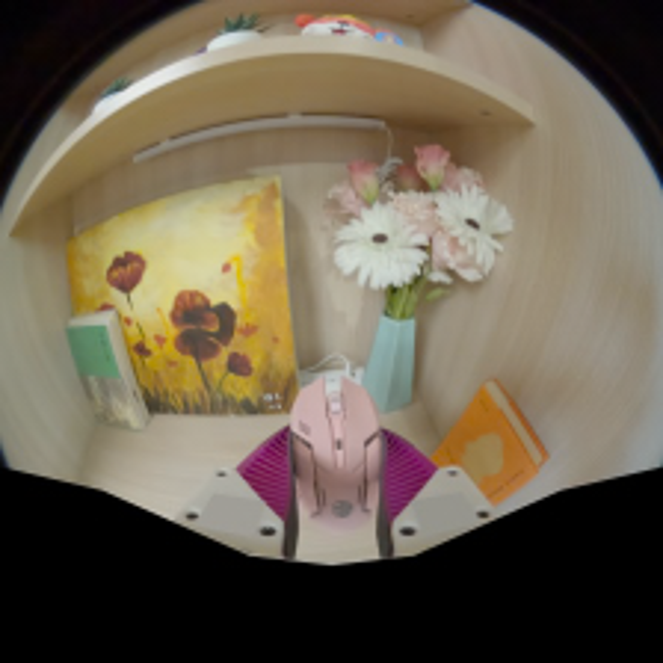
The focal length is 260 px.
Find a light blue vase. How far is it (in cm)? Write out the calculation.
Pixel: (389, 368)
Endpoints: (368, 362), (412, 362)
Span in the image = 412 − 368 = 44 px
True span ≈ 7.1 cm
Depth = focal length × true span ÷ span in the image = 260 × 7.1 ÷ 44 = 42.0 cm
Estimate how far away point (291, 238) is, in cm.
40.5
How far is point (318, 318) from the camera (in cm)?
49.2
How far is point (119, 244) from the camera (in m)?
0.305
